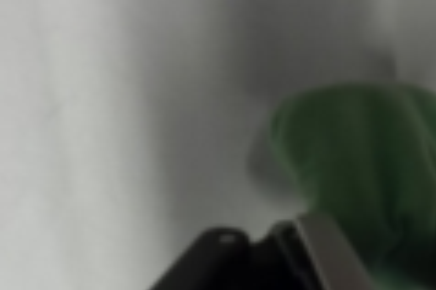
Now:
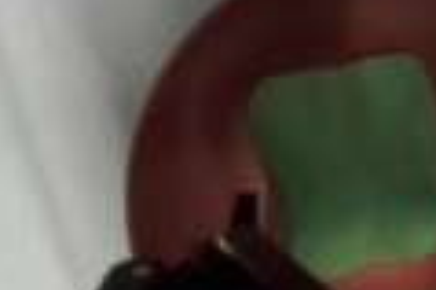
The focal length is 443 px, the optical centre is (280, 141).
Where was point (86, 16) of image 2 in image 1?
out of view
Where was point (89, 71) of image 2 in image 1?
out of view
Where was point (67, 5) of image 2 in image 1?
out of view
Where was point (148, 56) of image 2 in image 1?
out of view
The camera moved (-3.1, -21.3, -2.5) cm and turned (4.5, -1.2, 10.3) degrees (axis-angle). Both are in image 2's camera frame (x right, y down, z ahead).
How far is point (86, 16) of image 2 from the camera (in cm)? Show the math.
Match in image 1: out of view, so can't triangulate
Depth by eye ≈ 19.0 cm
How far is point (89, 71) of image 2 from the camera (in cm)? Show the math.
Match in image 1: out of view, so can't triangulate
Depth by eye ≈ 19.4 cm
